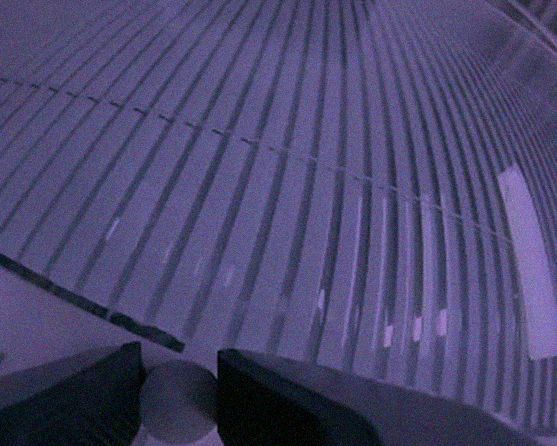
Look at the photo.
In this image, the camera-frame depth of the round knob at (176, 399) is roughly 0.093 m.
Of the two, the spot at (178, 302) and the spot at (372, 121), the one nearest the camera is the spot at (178, 302).
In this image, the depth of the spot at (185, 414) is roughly 0.093 m.
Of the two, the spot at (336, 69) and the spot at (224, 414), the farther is the spot at (336, 69).
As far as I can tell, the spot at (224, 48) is 0.273 m from the camera.
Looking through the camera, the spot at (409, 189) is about 0.248 m away.
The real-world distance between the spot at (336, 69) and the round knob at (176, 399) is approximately 0.331 m.
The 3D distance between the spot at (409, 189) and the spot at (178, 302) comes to 0.203 m.
